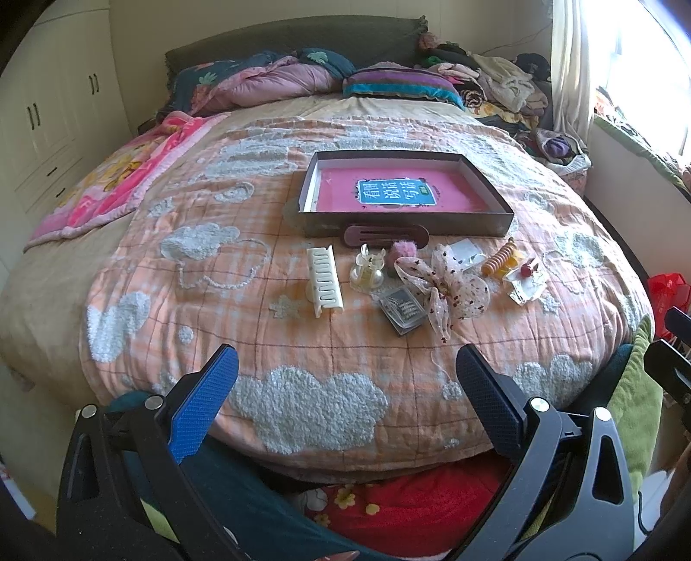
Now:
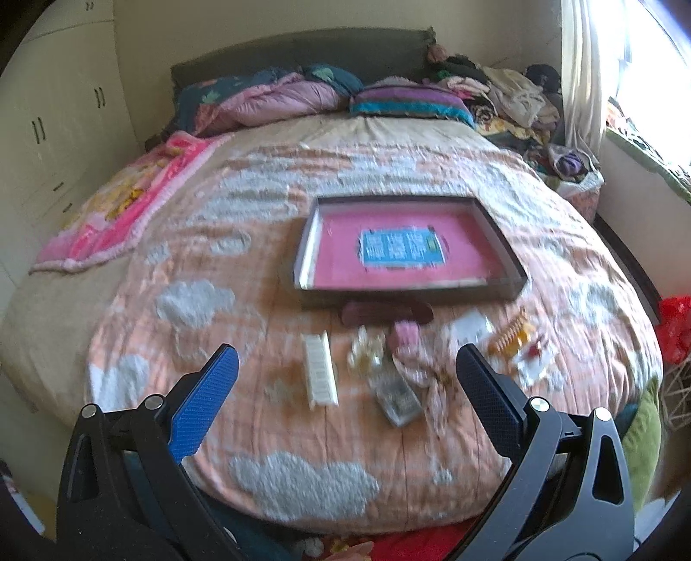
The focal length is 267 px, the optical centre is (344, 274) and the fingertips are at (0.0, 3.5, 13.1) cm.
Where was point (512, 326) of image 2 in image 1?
[503, 252]
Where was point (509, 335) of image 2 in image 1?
[500, 259]
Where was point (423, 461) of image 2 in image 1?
[430, 372]
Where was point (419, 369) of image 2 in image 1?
[420, 277]
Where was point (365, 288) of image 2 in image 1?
[365, 212]
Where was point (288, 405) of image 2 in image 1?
[292, 318]
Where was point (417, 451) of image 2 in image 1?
[424, 359]
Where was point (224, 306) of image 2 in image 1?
[229, 239]
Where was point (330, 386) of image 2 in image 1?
[335, 290]
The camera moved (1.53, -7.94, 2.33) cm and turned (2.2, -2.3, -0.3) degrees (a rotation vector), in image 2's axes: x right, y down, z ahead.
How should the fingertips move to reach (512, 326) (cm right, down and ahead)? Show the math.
In image 1: (503, 252)
Lens distortion: too large to triangulate
Depth by eye ≈ 27.0 cm
Right of the camera ≈ 20.3 cm
Down from the camera ≈ 6.3 cm
Offset = (right, down, depth) − fingertips = (20.3, 6.3, 27.0) − (0.0, 3.5, 13.1) = (20.3, 2.8, 13.9) cm
Would the fingertips close on that exact spot? no
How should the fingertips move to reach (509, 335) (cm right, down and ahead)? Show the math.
In image 1: (500, 259)
Lens distortion: too large to triangulate
Depth by eye ≈ 26.4 cm
Right of the camera ≈ 19.5 cm
Down from the camera ≈ 7.2 cm
Offset = (right, down, depth) − fingertips = (19.5, 7.2, 26.4) − (0.0, 3.5, 13.1) = (19.5, 3.7, 13.3) cm
Would the fingertips close on that exact spot? no
